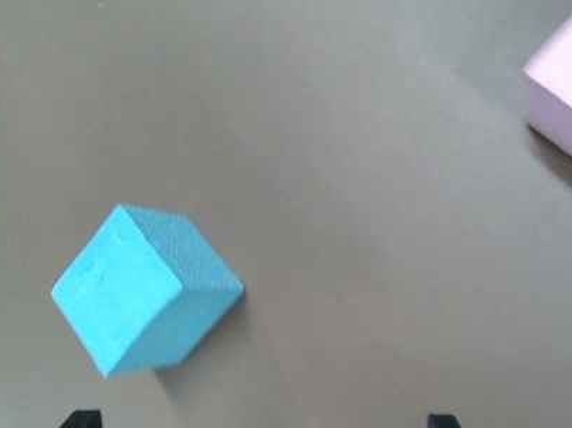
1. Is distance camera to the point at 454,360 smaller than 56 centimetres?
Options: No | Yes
Yes
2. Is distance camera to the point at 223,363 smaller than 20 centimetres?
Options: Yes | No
No
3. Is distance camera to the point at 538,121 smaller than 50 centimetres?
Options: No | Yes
Yes
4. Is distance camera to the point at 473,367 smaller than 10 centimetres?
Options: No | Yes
No
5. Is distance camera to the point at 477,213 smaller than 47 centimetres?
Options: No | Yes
Yes
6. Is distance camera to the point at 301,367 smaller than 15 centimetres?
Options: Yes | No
No
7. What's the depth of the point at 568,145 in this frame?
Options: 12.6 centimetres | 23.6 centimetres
23.6 centimetres
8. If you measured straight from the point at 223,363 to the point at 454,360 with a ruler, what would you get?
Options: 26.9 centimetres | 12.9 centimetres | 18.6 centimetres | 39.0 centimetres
12.9 centimetres
